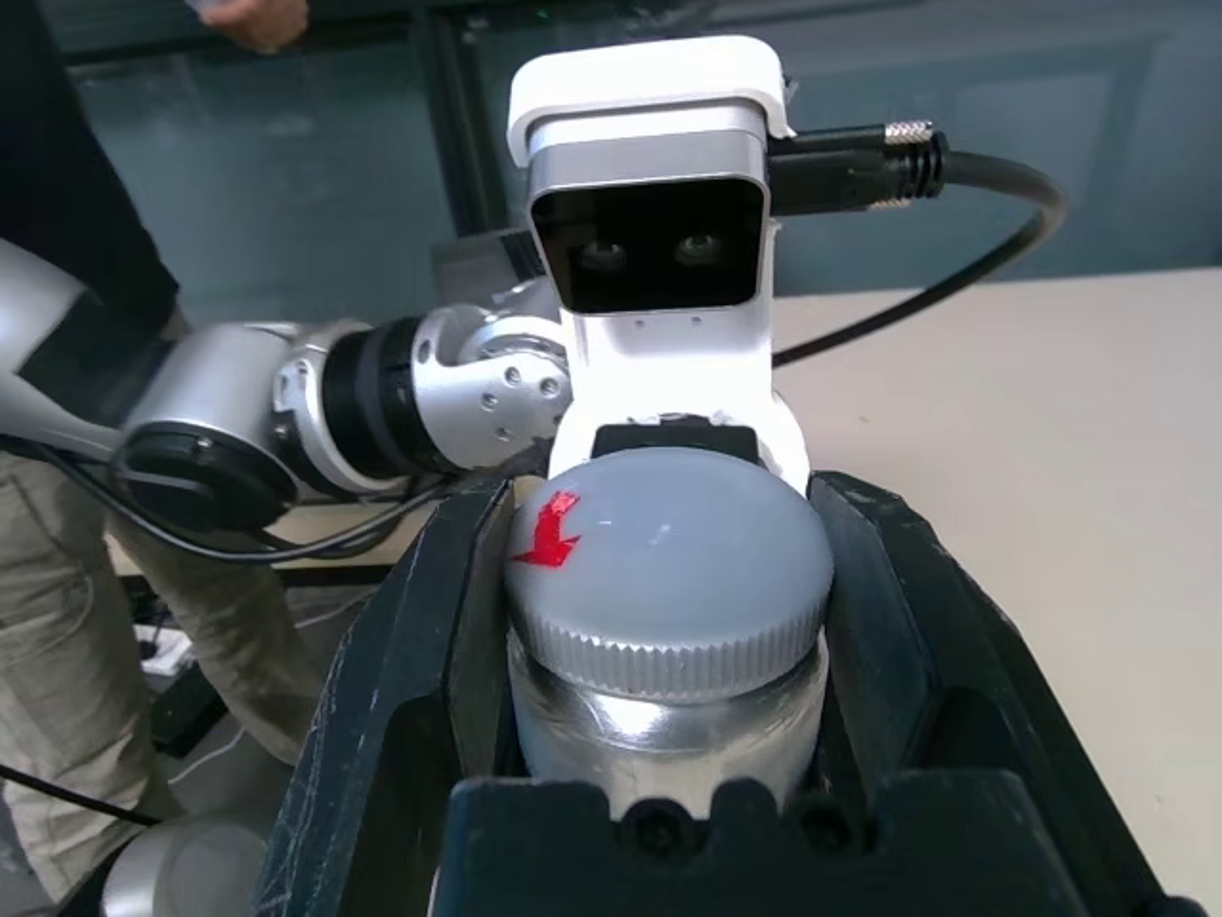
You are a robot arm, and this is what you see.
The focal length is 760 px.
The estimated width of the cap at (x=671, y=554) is 4.9 centimetres.
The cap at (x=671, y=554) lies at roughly 11.4 centimetres from the camera.
